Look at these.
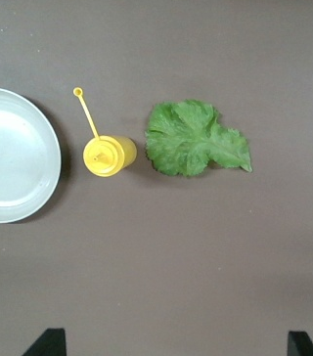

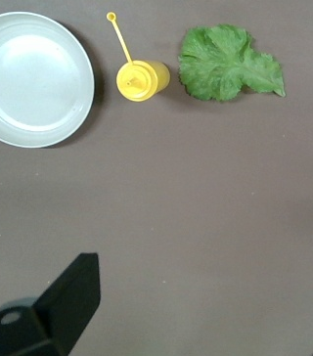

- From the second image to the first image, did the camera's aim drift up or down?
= up
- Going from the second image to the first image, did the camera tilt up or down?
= up
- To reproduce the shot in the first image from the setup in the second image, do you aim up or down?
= up
